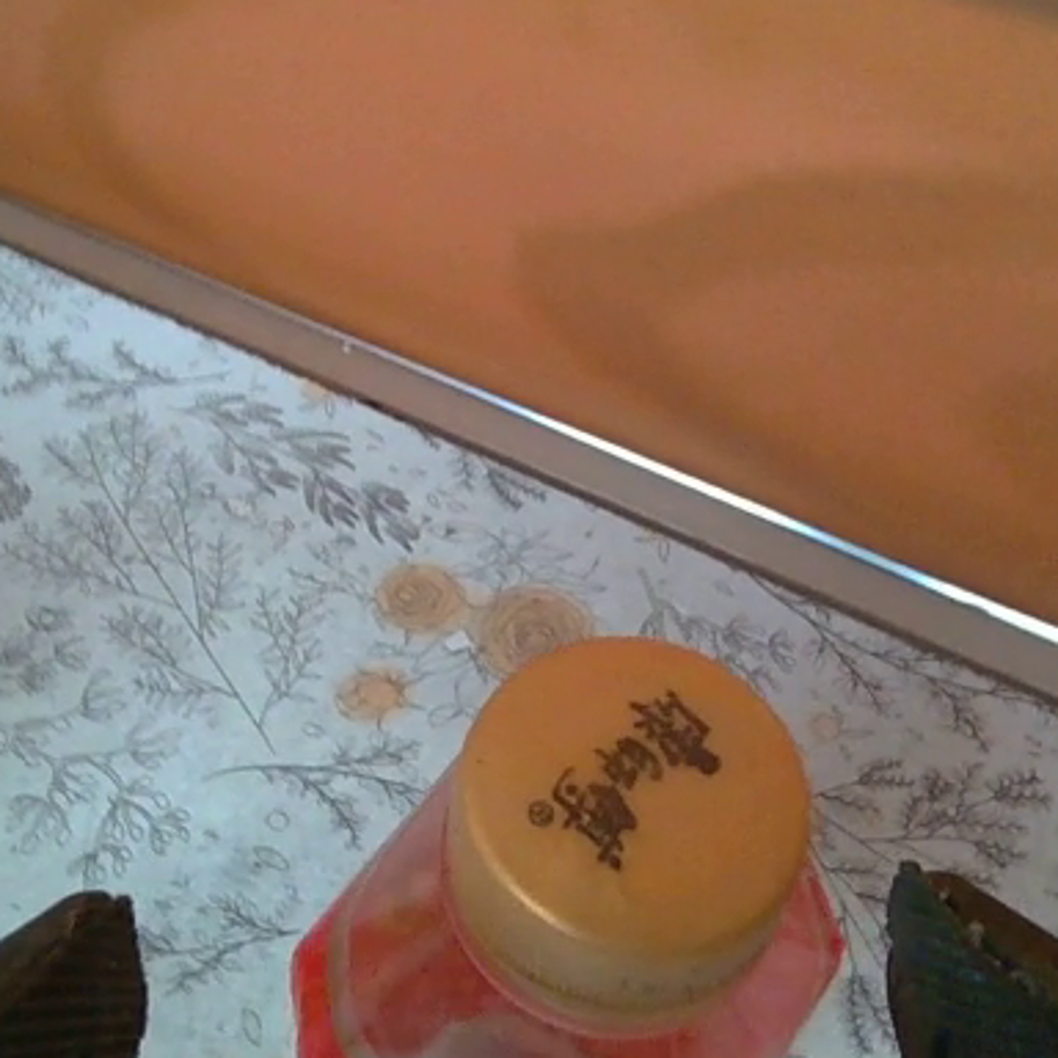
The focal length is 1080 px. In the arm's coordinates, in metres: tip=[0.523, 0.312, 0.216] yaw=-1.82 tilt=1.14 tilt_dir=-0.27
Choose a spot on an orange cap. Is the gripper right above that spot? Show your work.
Orange cap: at (626, 814)
Spot straight below the gripper: (514, 934)
Offset right in the picture ≈ 0.008 m
Offset up in the picture ≈ 0.003 m
Picture right, in the arm's axes = (cos(yaw), sin(yaw)) = (cos(-1.82), sin(-1.82)) = (-0.247, -0.969)
Picture up, in the arm's axes = (-sin(yaw), cos(yaw)) = (0.969, -0.247)
Move = offset right * picture right + offset up * picture up = 0.008 * (-0.247, -0.969) + 0.003 * (0.969, -0.247) = (0.001, -0.008) m
Target = tip + move = (0.523, 0.312) + (0.001, -0.008) = (0.524, 0.304) m
Length of the move = sqrt(0.001^2 + (-0.008)^2) = 0.008 m
Lined up (within 0.02 m)? 0.008 < 0.02, so yes
